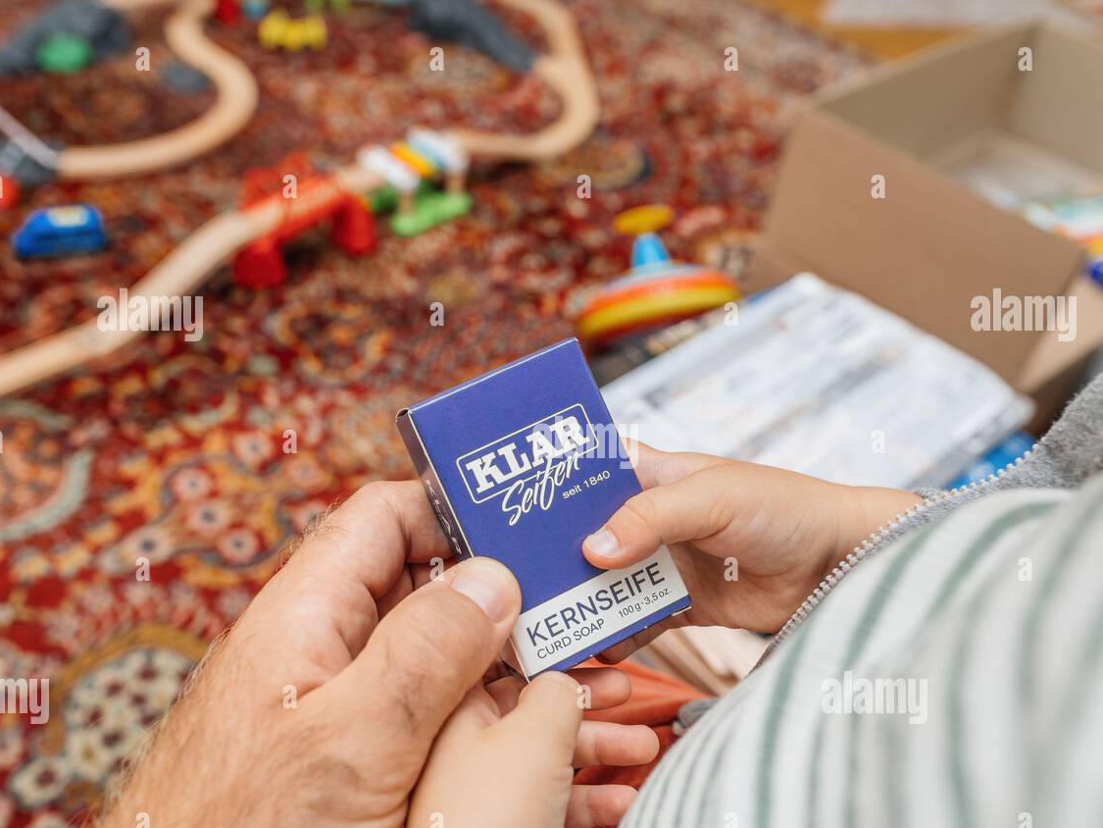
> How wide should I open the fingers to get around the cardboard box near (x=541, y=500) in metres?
0.056
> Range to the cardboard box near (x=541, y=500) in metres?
0.341
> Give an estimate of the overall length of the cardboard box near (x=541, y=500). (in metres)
0.086
